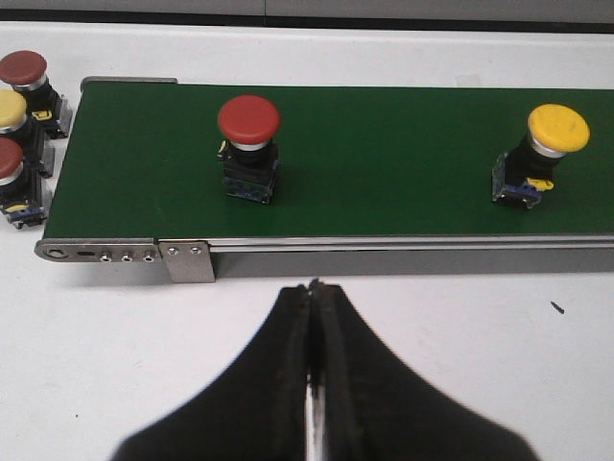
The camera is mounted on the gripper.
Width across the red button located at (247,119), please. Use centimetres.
Probably around 3.8 centimetres.

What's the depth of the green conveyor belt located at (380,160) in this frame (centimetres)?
The depth is 37.2 centimetres.

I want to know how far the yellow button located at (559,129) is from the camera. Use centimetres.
31.1 centimetres or so.

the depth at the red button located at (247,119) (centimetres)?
Depth: 29.4 centimetres.

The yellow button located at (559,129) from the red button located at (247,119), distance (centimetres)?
roughly 20.3 centimetres

